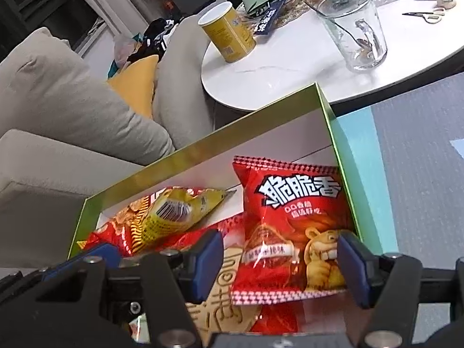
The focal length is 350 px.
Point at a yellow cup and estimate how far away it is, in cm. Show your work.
Position in the image: (222, 24)
Endpoints: (212, 43), (242, 23)
Size in the image = √((242 - 212)² + (43 - 23)²) = 36 px
Physical size ≈ 7.7 cm
Distance = focal length · physical size / size in the image = 350 · 7.7 / 36 = 74.9 cm
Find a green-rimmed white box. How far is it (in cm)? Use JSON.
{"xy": [298, 127], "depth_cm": 29.3}
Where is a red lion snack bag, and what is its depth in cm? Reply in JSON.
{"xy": [295, 205], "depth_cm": 22.4}
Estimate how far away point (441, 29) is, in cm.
49.5
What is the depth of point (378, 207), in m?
0.249
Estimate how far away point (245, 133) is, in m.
0.294
